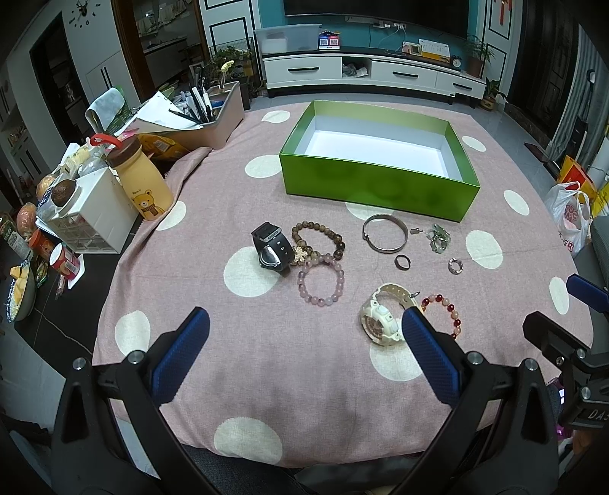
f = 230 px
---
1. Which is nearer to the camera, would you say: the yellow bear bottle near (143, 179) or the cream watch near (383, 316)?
The cream watch is nearer.
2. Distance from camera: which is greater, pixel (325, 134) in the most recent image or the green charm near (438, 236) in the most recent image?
It would be pixel (325, 134) in the most recent image.
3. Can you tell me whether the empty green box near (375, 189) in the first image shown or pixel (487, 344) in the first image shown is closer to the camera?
Pixel (487, 344) in the first image shown is in front.
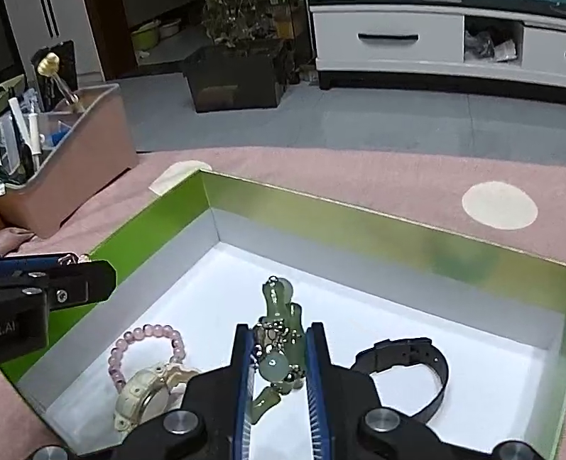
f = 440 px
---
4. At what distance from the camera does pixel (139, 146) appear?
Pixel (139, 146) sits about 1603 mm away.
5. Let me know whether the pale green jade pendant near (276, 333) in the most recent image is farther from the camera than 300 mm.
No.
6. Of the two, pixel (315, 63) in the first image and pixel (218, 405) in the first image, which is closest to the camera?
Closer: pixel (218, 405) in the first image
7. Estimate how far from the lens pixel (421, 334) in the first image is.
It's about 86 mm away.
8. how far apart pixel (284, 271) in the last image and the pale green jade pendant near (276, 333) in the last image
I get 200 mm.
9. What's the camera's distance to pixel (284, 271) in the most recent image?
Its depth is about 328 mm.
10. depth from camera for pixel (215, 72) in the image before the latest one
Maybe 1439 mm.
